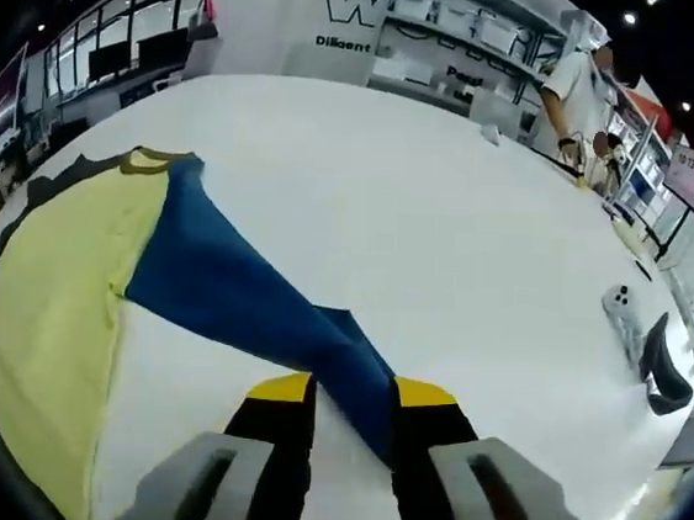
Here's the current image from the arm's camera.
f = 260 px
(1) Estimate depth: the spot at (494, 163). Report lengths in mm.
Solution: About 511 mm from the camera.
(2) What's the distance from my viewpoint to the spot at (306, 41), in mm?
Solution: Estimated at 1809 mm.
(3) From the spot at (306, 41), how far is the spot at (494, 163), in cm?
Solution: About 238.5 cm, straight-line.
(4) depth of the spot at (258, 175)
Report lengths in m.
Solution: Around 0.282 m.
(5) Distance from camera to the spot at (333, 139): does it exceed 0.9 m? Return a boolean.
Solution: false
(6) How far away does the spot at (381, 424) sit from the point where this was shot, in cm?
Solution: Around 11.6 cm.
